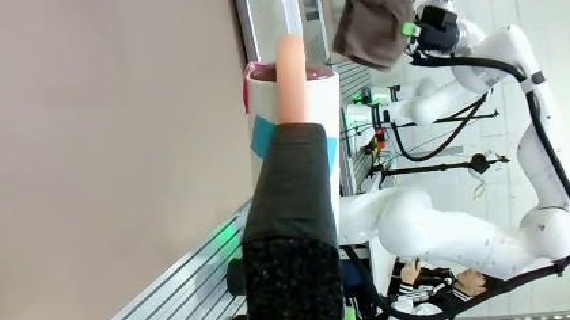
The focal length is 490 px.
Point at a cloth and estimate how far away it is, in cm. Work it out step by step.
Location: (375, 21)
Opposite edges: (341, 13), (402, 28)
Apparent size = √((402 − 341)² + (28 − 13)²) = 63 px
Actual size ≈ 11.0 cm
Distance = focal length × actual size / apparent size = 490 × 11.0 / 63 = 85.6 cm
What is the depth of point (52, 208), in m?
0.396
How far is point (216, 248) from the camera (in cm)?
95.2
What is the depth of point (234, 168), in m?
0.735
